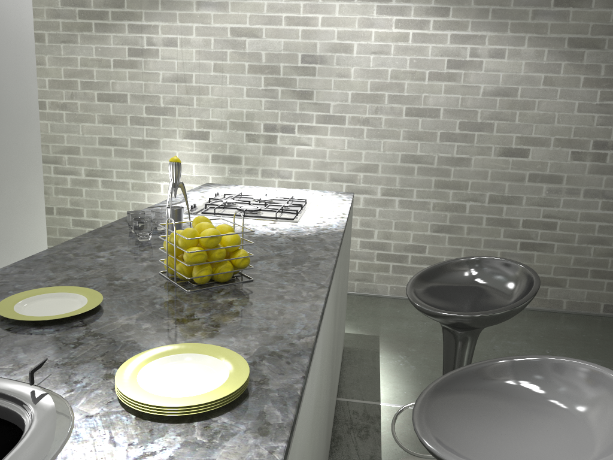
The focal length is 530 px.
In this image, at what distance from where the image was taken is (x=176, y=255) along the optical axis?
1441 mm

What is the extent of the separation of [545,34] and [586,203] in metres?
1.26

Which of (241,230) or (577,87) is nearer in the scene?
(241,230)

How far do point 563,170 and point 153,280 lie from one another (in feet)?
11.3

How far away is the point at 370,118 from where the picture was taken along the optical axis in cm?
401

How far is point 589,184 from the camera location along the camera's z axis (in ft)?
12.8

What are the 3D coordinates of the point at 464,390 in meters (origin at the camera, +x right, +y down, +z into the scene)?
(0.37, 0.38, 1.26)

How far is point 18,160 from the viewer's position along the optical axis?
302 centimetres

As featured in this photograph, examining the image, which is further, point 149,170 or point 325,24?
point 149,170

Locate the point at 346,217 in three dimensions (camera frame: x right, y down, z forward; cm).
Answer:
(18, -6, 239)

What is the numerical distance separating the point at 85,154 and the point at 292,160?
1.71m

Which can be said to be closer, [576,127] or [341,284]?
[341,284]

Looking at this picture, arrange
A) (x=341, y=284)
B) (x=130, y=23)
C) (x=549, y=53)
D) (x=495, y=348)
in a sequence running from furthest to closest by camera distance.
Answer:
1. (x=130, y=23)
2. (x=549, y=53)
3. (x=495, y=348)
4. (x=341, y=284)

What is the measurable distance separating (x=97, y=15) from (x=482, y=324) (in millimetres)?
3777

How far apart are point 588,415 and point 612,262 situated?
3365 mm

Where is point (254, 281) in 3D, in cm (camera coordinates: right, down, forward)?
(-14, 14, 145)

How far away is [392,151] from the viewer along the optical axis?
404cm

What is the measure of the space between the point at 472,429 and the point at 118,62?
3947 mm

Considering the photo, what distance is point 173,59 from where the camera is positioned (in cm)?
410

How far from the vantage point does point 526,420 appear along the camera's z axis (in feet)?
3.79

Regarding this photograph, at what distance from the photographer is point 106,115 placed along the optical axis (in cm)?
426

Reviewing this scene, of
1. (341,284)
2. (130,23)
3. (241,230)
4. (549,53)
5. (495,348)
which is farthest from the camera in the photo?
(130,23)

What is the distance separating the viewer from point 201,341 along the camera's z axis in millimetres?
1067
